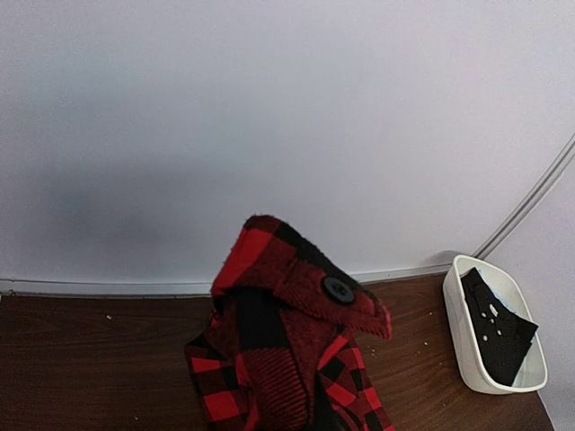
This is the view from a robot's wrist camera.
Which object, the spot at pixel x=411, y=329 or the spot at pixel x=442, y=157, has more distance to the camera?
the spot at pixel x=411, y=329

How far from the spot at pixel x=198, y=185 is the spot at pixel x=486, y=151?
498 millimeters

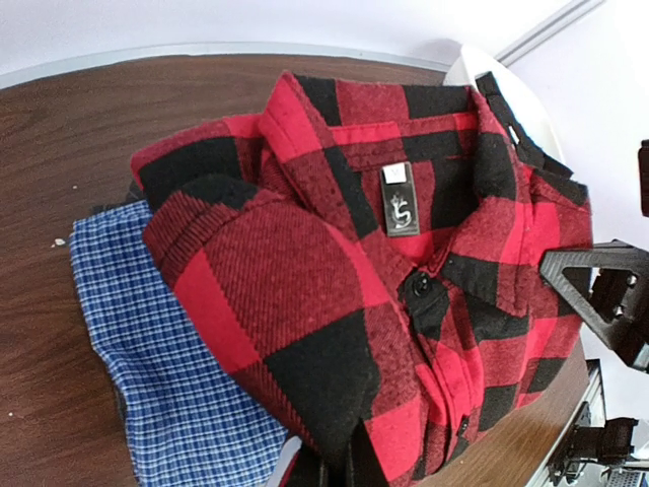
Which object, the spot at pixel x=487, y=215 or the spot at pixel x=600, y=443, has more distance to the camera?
the spot at pixel x=600, y=443

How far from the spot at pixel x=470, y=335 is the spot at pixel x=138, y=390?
182 millimeters

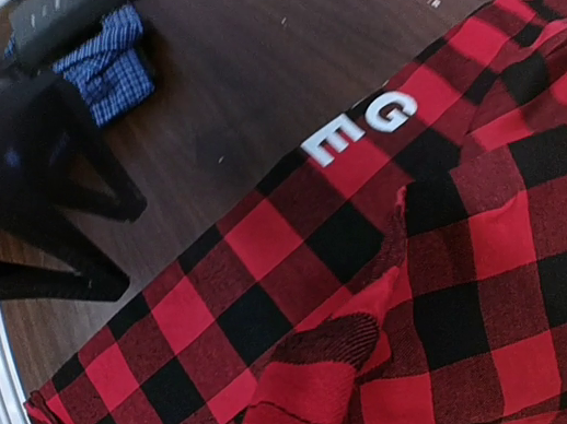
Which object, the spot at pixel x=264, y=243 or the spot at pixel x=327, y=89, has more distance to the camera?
the spot at pixel x=327, y=89

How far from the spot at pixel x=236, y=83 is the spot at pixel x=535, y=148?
237 millimeters

